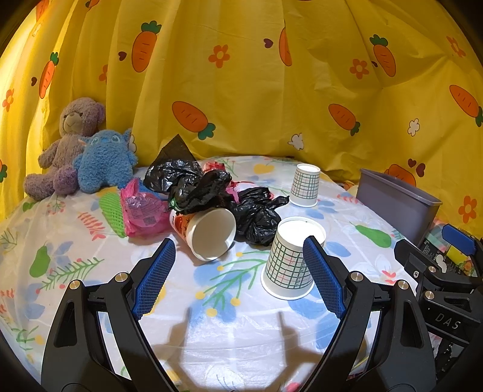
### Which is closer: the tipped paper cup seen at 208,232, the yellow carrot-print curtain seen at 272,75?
That's the tipped paper cup.

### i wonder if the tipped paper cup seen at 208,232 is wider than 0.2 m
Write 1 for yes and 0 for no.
0

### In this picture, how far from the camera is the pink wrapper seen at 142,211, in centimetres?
I'd say 21.6 cm.

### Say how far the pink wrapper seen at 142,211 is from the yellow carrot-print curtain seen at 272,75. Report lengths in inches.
It's about 18.3 in.

